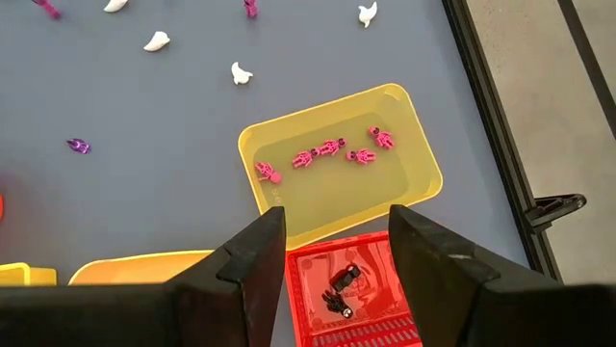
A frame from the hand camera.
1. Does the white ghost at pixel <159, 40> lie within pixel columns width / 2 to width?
no
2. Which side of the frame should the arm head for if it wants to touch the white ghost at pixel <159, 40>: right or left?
left
